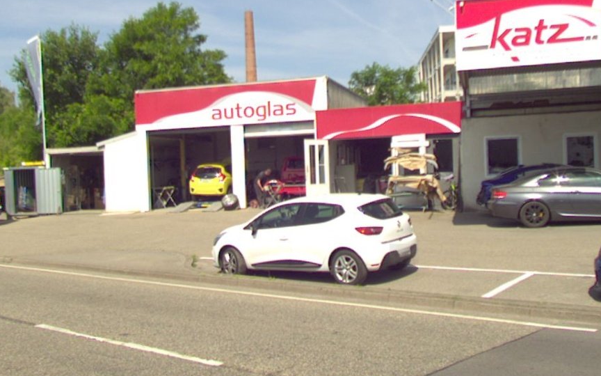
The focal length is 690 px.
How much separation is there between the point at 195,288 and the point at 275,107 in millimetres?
15093

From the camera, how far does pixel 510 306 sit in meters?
9.08

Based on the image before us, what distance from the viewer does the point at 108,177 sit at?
28464 millimetres

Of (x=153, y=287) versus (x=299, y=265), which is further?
(x=153, y=287)

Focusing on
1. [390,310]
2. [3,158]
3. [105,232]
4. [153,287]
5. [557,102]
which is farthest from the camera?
[3,158]

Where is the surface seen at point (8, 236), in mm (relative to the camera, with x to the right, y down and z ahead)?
(-10947, 1773, 25429)

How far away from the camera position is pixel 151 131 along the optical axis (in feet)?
91.7

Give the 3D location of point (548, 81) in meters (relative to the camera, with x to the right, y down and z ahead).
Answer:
(7.89, -3.31, 22.67)

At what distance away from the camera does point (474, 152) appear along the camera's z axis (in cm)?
2212

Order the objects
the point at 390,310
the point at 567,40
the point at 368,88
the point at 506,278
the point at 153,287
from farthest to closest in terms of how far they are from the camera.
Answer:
the point at 368,88 → the point at 567,40 → the point at 153,287 → the point at 506,278 → the point at 390,310

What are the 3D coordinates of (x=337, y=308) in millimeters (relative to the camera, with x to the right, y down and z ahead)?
(512, 1662, 9891)

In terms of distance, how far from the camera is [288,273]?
12.1 metres

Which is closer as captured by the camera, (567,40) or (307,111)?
(567,40)

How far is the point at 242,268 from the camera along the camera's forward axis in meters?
12.8

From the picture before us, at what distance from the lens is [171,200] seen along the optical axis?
32543mm

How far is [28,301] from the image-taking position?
1118cm

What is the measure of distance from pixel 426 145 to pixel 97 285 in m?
13.6

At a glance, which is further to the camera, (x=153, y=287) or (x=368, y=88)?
(x=368, y=88)

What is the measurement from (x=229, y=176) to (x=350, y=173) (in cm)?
475

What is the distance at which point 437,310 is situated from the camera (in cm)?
934

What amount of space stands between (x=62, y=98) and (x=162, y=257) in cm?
2497

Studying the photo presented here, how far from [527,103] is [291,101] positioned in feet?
27.8

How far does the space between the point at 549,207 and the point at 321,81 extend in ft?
38.6
